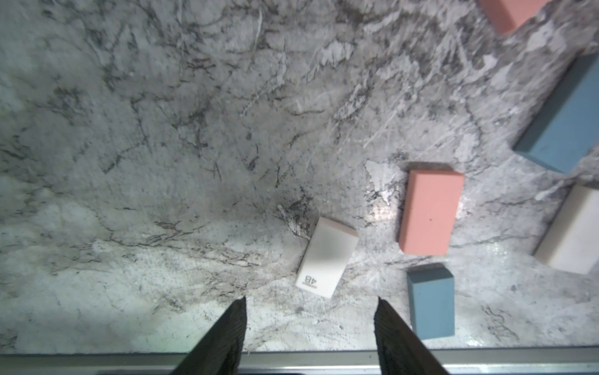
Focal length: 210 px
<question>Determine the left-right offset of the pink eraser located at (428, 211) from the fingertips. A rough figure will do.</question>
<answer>0.07 m right</answer>
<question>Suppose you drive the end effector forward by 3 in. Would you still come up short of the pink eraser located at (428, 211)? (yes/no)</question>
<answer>No</answer>
